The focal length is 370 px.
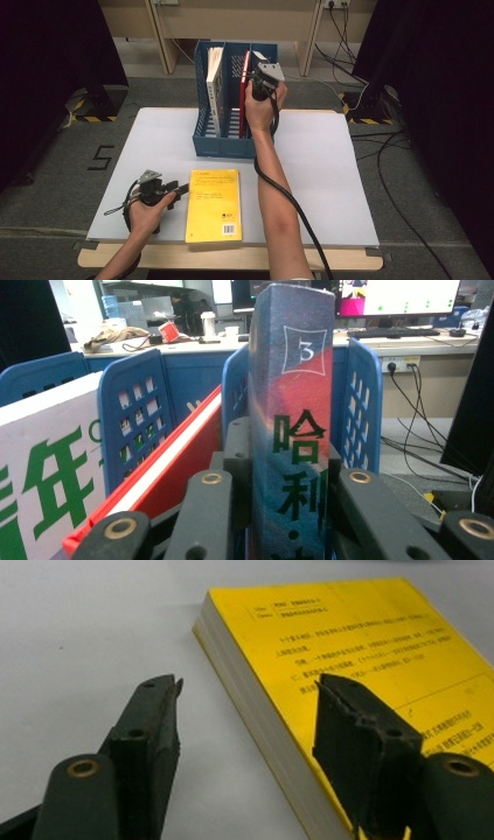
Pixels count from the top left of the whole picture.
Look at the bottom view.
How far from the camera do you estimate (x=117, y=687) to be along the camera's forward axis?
0.130 m

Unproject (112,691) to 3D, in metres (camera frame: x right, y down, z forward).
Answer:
(-0.048, -0.003, 0.129)

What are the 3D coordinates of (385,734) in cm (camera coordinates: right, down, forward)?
(2.5, 0.6, 7.1)

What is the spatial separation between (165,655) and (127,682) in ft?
0.068

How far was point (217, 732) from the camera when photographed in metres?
0.136

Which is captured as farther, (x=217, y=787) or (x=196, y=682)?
(x=196, y=682)

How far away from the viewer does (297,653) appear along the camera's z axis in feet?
0.470

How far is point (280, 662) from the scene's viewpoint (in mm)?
137

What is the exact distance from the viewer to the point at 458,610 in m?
0.263

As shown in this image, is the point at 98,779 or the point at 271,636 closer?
the point at 98,779

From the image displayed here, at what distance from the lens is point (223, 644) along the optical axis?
14.1cm

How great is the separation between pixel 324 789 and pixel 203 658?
71mm

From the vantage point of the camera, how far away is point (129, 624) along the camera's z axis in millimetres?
148

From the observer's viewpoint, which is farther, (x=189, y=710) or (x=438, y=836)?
(x=189, y=710)

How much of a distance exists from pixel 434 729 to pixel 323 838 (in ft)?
0.213

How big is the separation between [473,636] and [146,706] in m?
0.245

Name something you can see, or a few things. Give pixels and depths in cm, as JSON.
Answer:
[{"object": "yellow book", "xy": [405, 696], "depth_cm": 15.5}]

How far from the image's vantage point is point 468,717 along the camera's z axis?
16.3cm
